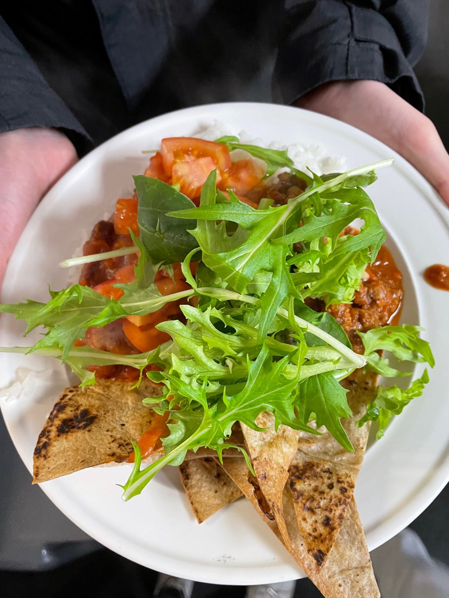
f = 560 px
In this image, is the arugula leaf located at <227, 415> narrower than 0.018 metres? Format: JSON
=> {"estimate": false}
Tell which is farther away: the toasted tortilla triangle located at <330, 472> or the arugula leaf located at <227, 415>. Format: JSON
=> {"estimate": "toasted tortilla triangle"}
